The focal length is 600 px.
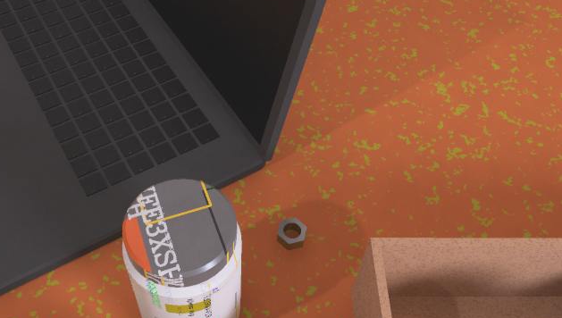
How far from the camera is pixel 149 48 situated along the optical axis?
1.728 feet

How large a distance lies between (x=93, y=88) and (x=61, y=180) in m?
0.093

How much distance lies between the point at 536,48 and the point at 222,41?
0.309m

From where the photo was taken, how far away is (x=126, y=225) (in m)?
0.307

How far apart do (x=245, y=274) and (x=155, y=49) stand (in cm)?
22.5

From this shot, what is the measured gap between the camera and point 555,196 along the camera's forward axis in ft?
1.556

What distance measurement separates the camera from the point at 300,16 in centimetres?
37.6

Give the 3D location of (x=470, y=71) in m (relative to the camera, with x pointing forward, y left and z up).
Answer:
(0.552, -0.173, 0.080)

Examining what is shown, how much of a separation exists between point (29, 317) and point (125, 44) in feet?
0.820

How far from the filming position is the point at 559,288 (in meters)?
0.410

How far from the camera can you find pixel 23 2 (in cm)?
55.4

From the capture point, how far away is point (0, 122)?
0.468 metres

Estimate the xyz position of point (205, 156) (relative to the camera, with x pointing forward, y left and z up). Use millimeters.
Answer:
(461, 59, 2)

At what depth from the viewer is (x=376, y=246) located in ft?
1.157

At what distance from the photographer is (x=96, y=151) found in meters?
0.457

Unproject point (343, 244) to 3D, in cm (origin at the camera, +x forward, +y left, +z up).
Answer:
(43.7, -4.5, -6.2)
